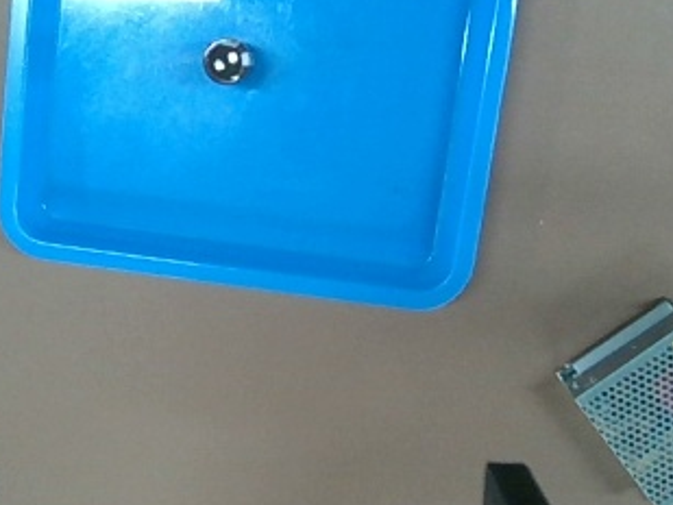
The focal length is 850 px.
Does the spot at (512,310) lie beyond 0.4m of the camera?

yes

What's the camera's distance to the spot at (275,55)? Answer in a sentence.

In camera coordinates, the spot at (275,55) has a depth of 0.576m.

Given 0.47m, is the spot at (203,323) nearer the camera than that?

no

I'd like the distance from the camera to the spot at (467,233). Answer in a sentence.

From where the picture was taken, the spot at (467,233) is about 0.582m away.

